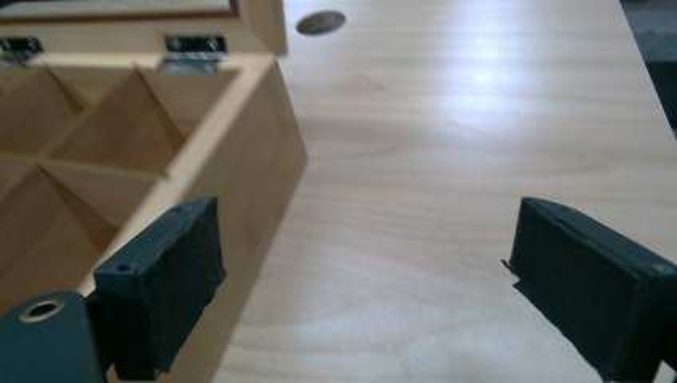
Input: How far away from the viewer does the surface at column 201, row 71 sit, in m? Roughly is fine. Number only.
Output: 0.18
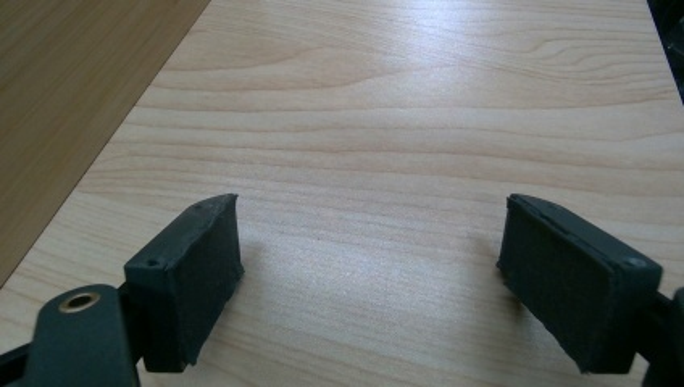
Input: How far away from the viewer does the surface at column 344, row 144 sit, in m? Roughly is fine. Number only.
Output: 0.12
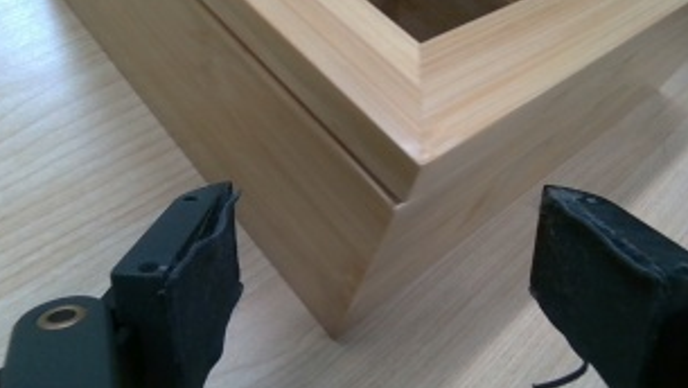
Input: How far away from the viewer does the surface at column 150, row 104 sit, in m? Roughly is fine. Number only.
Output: 0.19
